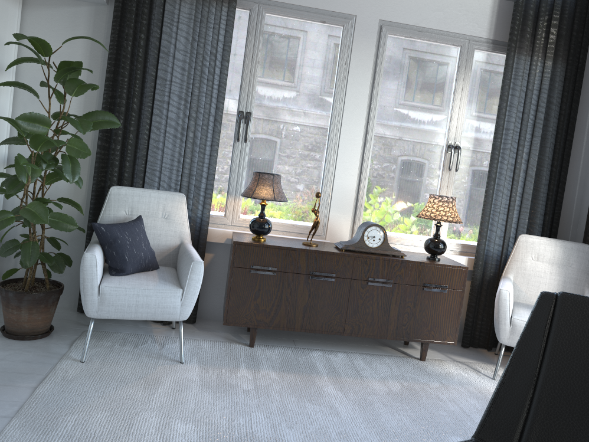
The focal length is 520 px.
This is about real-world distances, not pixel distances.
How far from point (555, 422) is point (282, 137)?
2.43m

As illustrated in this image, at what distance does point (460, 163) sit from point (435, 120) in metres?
0.34

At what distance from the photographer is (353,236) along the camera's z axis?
11.5 feet

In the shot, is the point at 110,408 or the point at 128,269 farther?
the point at 128,269

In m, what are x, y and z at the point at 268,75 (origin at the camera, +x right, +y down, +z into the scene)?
(-0.17, -0.94, 3.34)

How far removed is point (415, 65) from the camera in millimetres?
3451

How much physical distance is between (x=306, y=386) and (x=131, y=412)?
0.85 metres

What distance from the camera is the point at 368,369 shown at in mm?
2949

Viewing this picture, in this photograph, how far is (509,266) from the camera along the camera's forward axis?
11.3 ft

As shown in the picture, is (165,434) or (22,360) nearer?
(165,434)

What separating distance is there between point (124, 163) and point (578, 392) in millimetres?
2606

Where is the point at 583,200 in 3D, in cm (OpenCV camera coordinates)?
(204, -15, 369)

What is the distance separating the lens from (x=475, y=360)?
3.34 meters

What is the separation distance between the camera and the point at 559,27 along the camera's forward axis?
3412mm

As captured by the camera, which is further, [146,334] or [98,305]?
[146,334]

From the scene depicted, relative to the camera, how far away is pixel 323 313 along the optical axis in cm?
303

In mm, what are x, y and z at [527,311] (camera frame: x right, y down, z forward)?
(1372, 533, 3096)

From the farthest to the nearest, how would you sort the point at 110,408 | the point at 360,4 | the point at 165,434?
1. the point at 360,4
2. the point at 110,408
3. the point at 165,434

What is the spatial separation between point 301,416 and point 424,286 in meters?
1.20

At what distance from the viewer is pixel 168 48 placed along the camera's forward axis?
3107mm

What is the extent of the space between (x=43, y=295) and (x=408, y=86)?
253 cm

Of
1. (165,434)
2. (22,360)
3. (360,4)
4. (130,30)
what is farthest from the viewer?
(360,4)

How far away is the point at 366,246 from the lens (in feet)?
10.2
